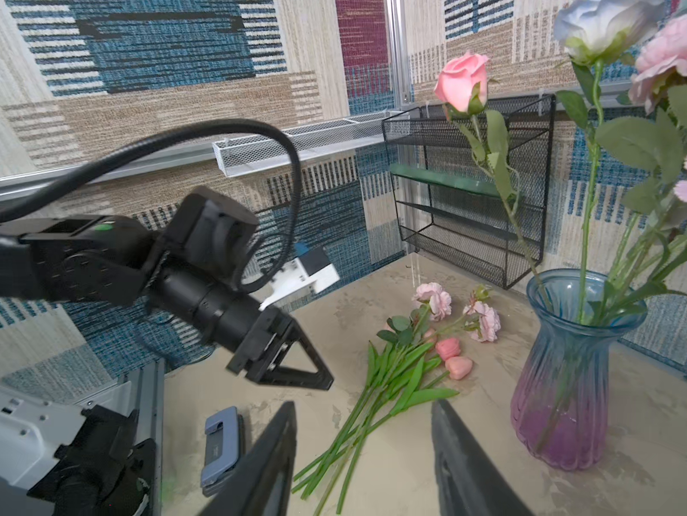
How far must I translate sideways so my jaws align with the stem at x=600, y=65 in centimetres? Leave out the unit. Count right as positive. Answer: 24.4
Give the horizontal offset in the image from the fingertips to the large leaf at x=628, y=138. (in centimetres) Leave out the unit. Positive means right. Answer: 25.7
Is the stem at x=600, y=65 still farther away than 10 centimeters along the line the tool tip is pointing? (yes/no) Answer: Yes.
Up-down offset from the TCP line to the stem at x=600, y=65, per the wrist camera in centimetres? Leave out the unit. Use signs: + is down. Answer: -11.9
How far does the hand need to go straight ahead to be even with the large leaf at x=628, y=138 in centimetres? Leave out the unit. Answer: 24.2
Gripper-frame vertical error to the large leaf at x=628, y=138 in centimetres? Leave out the unit. Use signs: + is down. Answer: -5.7
